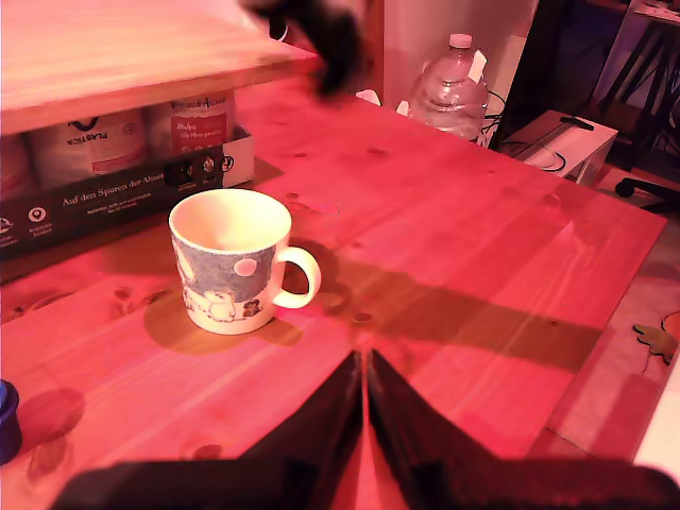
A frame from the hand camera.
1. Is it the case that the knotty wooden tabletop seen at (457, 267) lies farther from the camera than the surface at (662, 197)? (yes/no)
No
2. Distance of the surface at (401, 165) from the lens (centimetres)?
Estimated at 65.6 centimetres.
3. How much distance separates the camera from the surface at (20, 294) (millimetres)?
Depth: 374 millimetres.
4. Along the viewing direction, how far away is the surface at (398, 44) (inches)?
50.0 inches, roughly.
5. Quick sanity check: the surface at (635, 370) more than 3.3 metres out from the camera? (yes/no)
No
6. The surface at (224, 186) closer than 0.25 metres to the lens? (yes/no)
No
